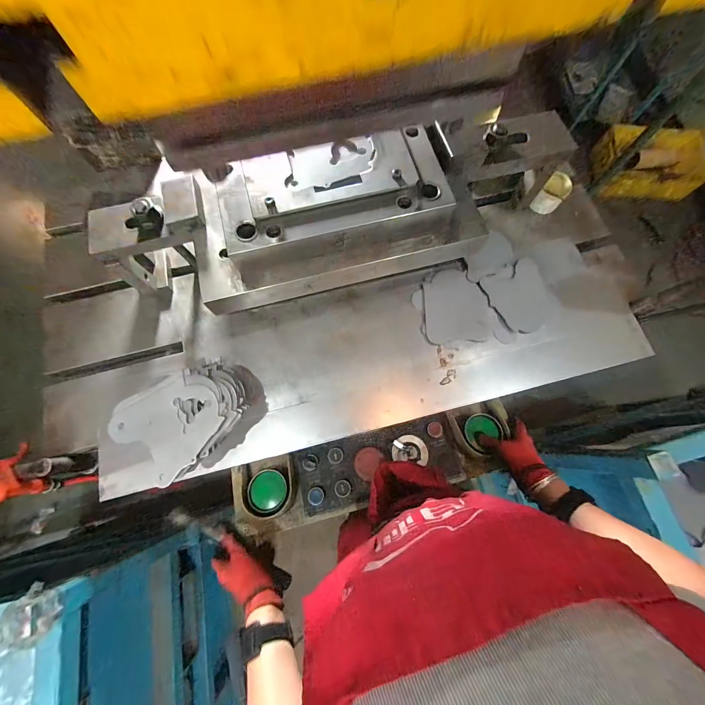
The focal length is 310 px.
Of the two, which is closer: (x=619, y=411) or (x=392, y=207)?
(x=392, y=207)

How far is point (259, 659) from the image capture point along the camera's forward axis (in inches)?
14.53

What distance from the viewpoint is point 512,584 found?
191 millimetres

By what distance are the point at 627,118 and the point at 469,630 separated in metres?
2.700

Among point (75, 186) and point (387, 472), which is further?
point (75, 186)

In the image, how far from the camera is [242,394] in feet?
1.558

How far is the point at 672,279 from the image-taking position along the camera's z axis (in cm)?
172.4

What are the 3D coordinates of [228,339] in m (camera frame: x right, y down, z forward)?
(-0.233, -0.024, 0.579)

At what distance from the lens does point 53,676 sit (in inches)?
17.91

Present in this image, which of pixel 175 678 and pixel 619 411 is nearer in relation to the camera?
pixel 175 678

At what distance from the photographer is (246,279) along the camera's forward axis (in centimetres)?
44.8

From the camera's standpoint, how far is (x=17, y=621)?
1.418 feet

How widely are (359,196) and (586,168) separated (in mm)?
1986

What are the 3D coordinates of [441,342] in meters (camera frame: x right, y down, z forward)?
(0.165, -0.018, 0.573)

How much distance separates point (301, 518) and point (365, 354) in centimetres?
31.6

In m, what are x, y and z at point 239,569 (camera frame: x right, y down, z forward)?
(-0.167, 0.320, 0.455)

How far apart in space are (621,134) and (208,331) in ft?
7.857

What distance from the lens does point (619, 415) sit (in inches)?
38.31

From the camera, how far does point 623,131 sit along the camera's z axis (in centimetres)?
170.0

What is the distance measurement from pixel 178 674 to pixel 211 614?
0.513 feet

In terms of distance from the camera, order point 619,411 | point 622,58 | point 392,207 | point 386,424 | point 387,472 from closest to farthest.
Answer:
point 392,207 → point 387,472 → point 386,424 → point 619,411 → point 622,58

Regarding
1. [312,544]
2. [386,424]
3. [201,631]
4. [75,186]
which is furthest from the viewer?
[312,544]

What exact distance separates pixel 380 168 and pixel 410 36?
30.8 centimetres
